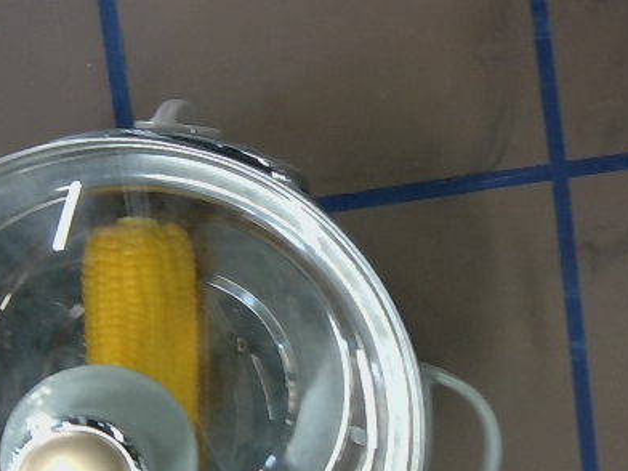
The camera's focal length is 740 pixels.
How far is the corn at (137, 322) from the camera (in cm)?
31.1
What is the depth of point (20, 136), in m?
0.405
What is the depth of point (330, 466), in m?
0.348
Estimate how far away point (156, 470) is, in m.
0.249
